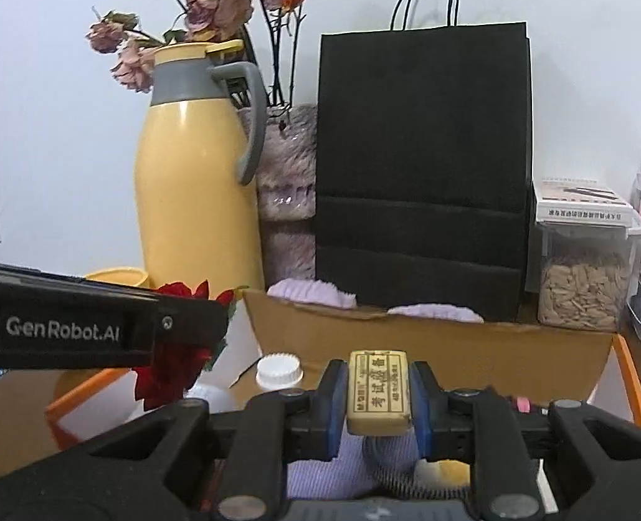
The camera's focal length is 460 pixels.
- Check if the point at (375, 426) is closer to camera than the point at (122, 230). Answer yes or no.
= yes
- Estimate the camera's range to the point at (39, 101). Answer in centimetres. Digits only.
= 100.8
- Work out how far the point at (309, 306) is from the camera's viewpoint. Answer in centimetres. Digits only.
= 39.9
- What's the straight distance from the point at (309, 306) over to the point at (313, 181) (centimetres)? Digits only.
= 22.5
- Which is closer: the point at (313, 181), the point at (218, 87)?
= point at (218, 87)
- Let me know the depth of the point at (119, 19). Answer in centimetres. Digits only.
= 57.9
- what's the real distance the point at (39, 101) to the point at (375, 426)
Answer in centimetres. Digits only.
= 125.5
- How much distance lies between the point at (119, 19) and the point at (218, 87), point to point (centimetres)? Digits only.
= 28.5
